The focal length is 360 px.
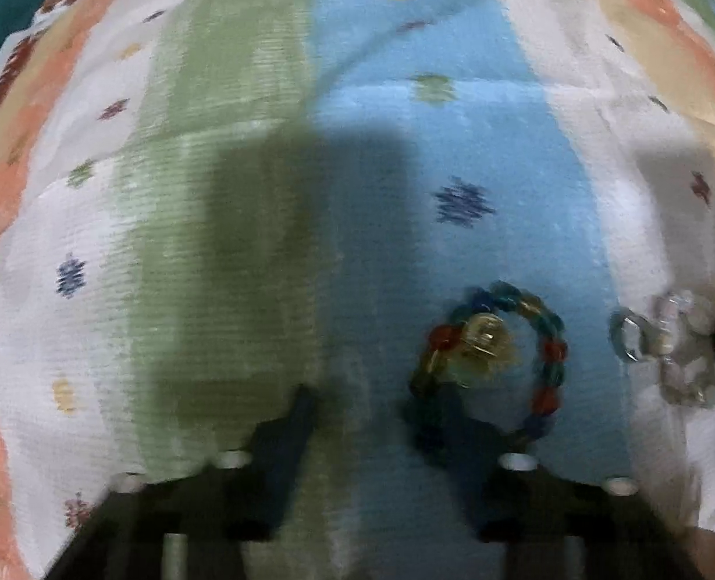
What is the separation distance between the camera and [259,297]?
0.417ft

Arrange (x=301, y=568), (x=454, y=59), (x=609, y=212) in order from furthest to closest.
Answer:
(x=454, y=59)
(x=609, y=212)
(x=301, y=568)

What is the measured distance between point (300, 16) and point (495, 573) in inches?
11.66

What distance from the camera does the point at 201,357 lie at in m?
0.12

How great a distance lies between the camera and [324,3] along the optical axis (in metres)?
0.17

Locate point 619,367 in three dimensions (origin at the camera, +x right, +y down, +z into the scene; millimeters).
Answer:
(101, 29, 109)

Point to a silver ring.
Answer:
(629, 334)

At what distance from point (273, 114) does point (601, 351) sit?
17.2cm

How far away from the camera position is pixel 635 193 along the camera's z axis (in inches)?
4.87

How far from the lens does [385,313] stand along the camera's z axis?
0.404ft

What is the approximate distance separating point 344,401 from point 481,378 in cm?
4.8

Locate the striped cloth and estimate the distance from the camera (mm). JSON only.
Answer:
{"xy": [229, 98], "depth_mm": 155}

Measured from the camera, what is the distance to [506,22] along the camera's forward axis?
0.15 m

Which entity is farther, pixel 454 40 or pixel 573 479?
pixel 454 40

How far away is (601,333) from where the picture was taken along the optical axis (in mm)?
113

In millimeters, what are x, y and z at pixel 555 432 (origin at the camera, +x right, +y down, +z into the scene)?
(71, 50, 107)

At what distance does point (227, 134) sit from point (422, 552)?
19.0cm

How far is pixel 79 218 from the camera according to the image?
143mm

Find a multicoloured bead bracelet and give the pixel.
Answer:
(491, 354)

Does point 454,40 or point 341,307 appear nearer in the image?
point 341,307
